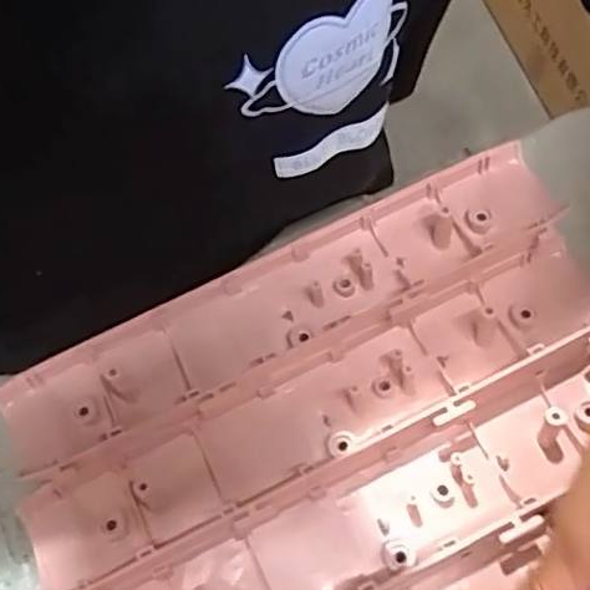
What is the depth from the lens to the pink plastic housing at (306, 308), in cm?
32.8
